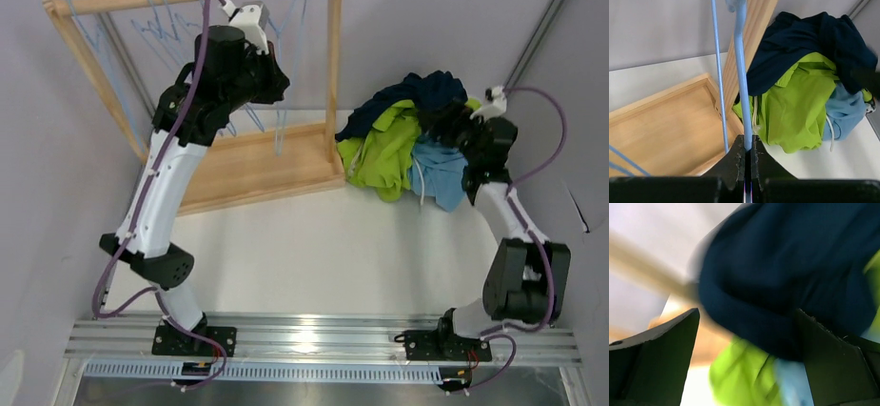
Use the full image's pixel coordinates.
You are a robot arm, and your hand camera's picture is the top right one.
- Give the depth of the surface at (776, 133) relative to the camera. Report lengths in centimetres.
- 53.2 centimetres
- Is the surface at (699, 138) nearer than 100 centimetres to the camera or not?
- yes
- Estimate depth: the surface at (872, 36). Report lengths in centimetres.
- 76.5 centimetres
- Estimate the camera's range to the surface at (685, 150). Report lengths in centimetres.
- 55.9 centimetres
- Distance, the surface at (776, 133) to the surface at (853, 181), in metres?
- 0.509 metres
